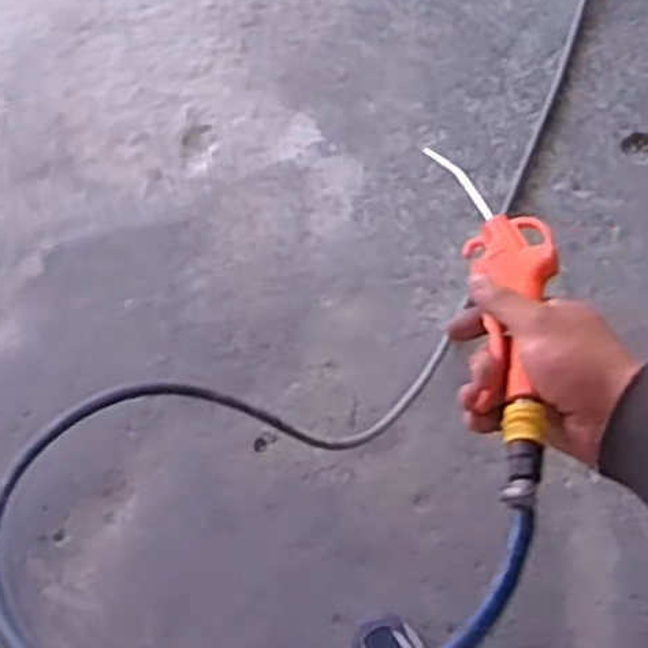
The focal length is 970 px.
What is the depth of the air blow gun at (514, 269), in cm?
63.2
